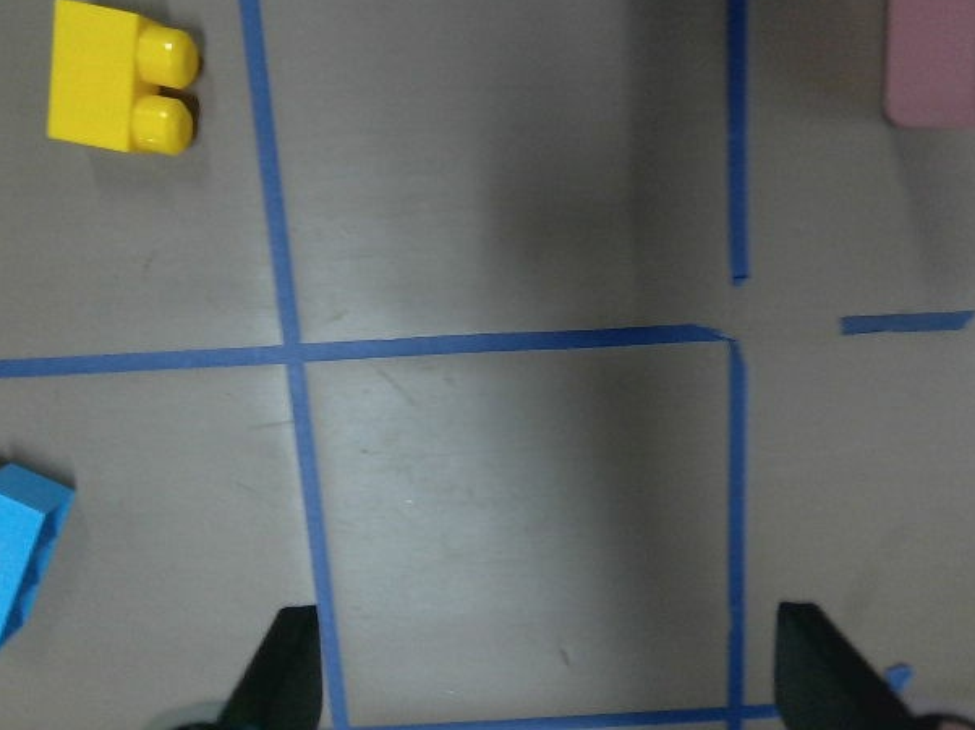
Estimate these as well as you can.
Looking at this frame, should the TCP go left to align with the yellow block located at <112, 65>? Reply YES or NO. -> YES
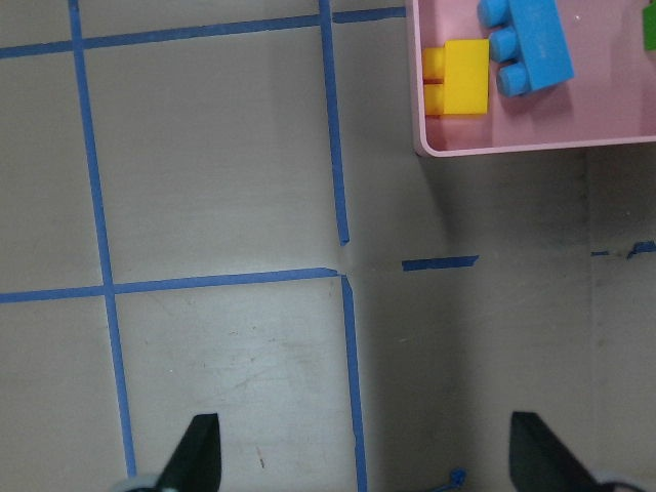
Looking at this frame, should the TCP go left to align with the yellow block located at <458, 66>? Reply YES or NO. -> NO
